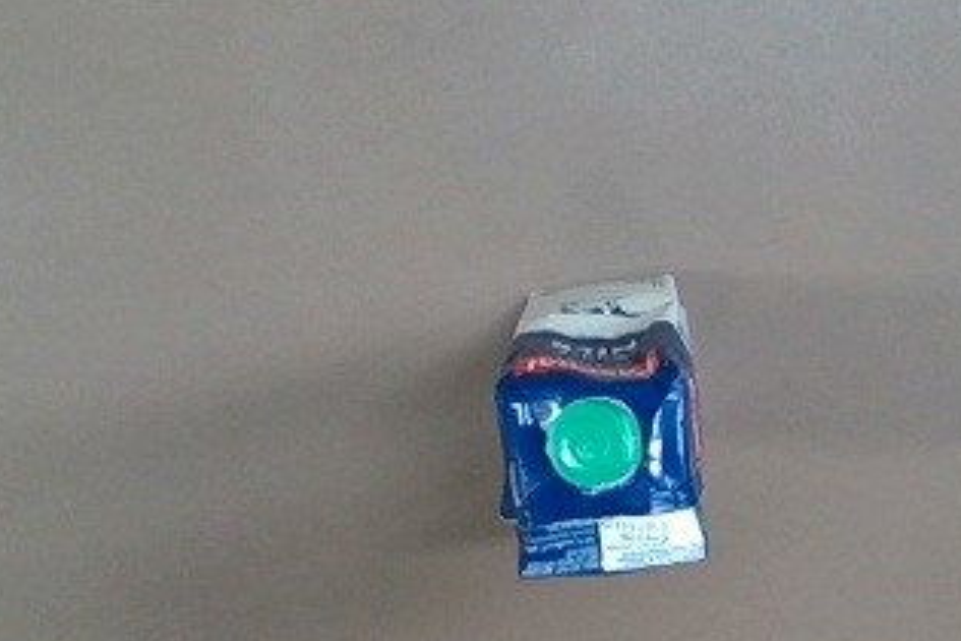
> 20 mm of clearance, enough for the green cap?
Nope
